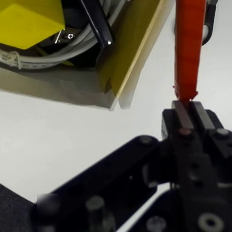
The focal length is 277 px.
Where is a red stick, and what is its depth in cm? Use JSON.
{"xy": [192, 13], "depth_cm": 13.9}
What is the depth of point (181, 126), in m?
0.132
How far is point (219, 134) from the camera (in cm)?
12.3
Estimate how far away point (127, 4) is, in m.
0.282
